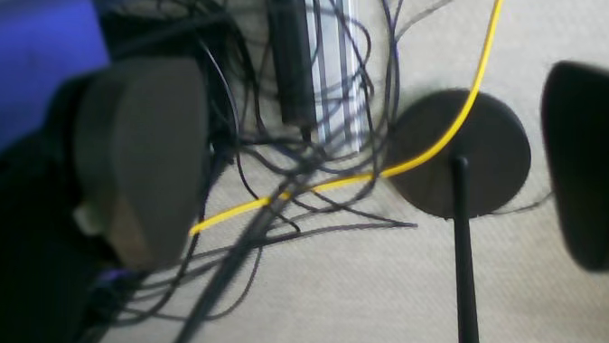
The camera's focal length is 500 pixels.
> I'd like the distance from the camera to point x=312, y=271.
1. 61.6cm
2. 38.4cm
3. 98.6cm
3
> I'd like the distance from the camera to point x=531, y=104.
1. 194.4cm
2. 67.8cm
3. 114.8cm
2
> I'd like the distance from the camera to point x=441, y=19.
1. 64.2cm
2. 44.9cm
1
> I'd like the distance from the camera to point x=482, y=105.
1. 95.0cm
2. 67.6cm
2
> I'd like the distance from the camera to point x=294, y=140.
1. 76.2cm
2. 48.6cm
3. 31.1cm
1
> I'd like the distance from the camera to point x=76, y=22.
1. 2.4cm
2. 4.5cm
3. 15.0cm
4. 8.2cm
3
